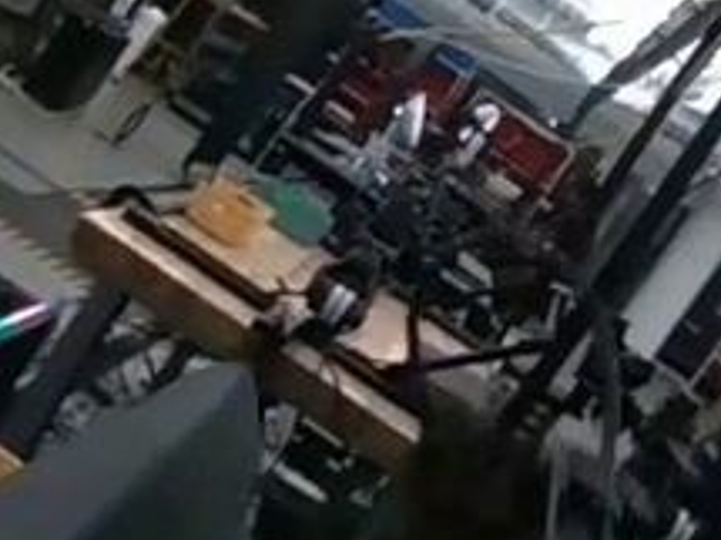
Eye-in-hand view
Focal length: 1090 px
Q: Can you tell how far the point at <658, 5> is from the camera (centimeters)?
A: 452.0 centimeters
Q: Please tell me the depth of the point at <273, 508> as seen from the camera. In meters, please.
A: 2.923 meters
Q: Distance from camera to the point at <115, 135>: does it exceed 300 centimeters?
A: Yes
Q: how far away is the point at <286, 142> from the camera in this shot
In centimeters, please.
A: 319.1 centimeters
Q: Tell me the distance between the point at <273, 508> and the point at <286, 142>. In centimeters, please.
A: 103.0 centimeters
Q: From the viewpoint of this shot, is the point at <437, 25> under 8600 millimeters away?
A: Yes
